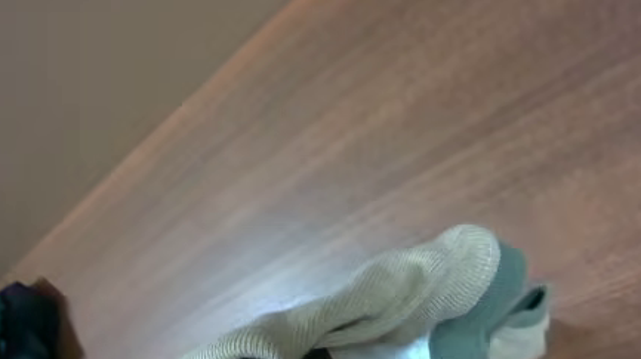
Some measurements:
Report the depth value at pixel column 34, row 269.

27.4 inches.

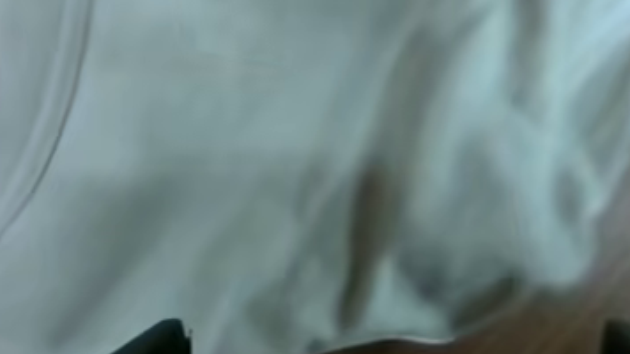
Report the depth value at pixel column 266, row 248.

6.2 inches.

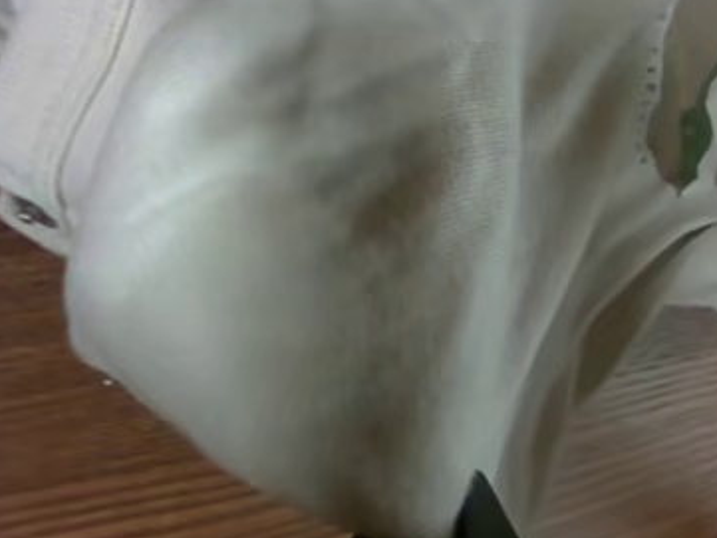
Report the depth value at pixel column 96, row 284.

4.7 inches.

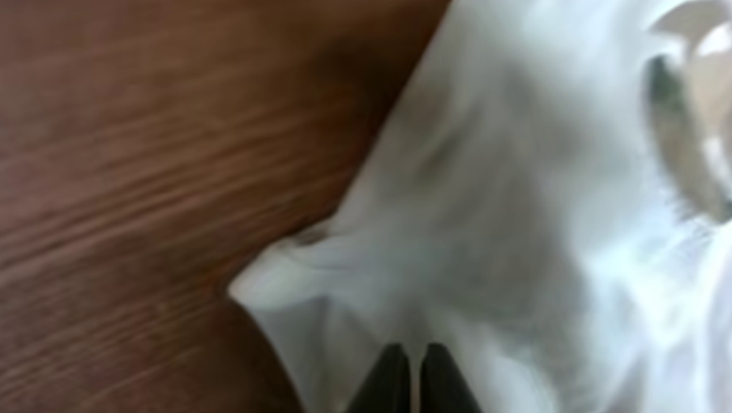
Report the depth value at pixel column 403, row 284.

6.1 inches.

